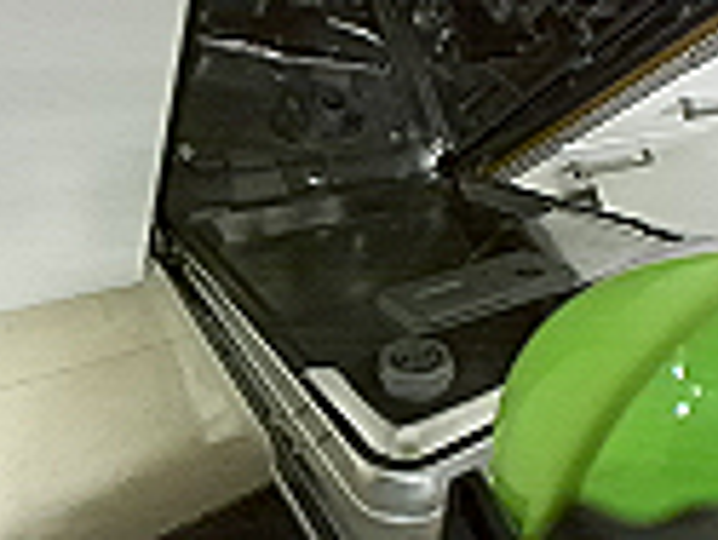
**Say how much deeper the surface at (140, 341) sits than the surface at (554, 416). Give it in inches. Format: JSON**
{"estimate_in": 32.9}

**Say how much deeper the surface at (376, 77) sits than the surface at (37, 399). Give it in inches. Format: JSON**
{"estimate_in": 8.0}

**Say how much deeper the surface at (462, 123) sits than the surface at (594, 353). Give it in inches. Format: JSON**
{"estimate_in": 34.4}

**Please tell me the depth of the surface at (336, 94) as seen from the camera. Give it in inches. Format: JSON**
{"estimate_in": 40.5}

